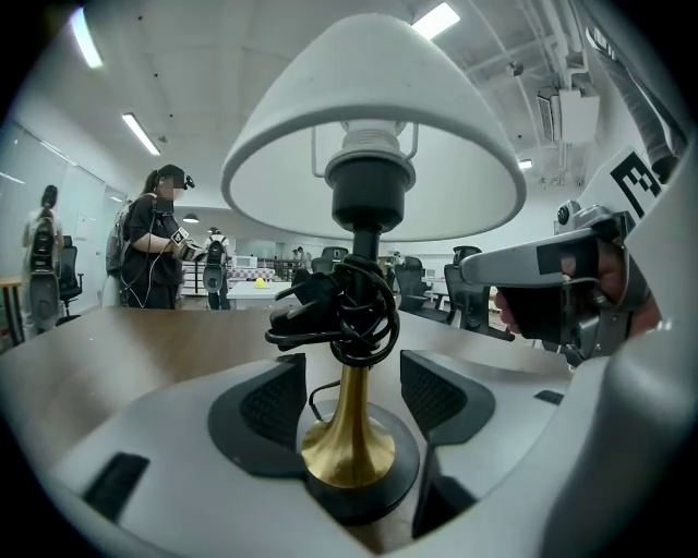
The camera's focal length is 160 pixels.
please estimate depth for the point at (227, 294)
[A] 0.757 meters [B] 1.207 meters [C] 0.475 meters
[A] 0.757 meters
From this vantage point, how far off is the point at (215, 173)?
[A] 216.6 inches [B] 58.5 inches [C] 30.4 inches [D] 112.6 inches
[D] 112.6 inches
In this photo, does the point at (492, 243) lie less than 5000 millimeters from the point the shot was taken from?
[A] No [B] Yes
[B] Yes
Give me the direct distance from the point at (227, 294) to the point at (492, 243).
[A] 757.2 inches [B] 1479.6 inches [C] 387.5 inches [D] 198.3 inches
[D] 198.3 inches
